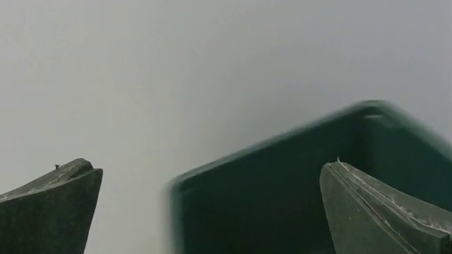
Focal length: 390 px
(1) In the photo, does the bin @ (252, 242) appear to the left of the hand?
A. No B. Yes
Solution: A. No
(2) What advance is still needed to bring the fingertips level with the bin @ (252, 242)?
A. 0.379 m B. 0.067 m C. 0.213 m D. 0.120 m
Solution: D. 0.120 m
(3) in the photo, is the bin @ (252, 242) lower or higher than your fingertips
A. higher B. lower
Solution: B. lower
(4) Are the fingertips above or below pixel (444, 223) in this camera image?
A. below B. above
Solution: B. above
